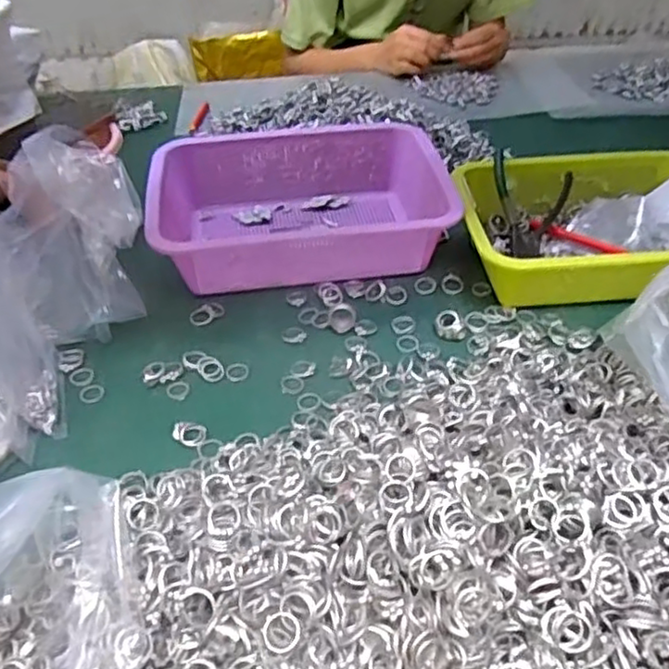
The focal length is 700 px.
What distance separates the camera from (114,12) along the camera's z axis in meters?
1.790

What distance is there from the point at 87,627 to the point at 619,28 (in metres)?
2.182

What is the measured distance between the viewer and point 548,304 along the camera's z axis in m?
0.658

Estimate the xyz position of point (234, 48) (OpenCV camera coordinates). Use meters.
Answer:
(-0.215, -0.616, 1.498)

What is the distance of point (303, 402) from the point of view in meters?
0.579

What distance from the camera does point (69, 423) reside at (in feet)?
1.841

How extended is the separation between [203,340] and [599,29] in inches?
74.03

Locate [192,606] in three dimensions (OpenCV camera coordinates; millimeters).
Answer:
(-82, 156, 399)

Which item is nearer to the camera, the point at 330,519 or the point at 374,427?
the point at 330,519

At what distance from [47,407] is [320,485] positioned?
24.9 cm

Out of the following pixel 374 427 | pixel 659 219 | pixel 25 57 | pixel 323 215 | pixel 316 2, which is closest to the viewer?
pixel 374 427

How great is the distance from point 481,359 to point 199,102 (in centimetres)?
65.3

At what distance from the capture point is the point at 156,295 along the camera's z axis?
2.201 ft

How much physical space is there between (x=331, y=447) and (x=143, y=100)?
70.7 cm

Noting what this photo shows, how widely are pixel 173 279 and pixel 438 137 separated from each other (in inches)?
15.66

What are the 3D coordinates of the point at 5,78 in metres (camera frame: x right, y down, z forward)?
(-0.394, -0.307, 0.832)

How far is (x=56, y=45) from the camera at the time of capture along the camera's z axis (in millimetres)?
1803

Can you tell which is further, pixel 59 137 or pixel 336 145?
pixel 336 145

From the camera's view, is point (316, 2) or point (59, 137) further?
point (316, 2)

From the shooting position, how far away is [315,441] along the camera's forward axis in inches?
20.70

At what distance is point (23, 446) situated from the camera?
1.755ft

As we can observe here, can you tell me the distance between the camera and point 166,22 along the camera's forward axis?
1815mm

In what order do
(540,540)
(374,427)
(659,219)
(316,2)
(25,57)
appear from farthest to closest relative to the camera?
(316,2) > (25,57) > (659,219) > (374,427) > (540,540)
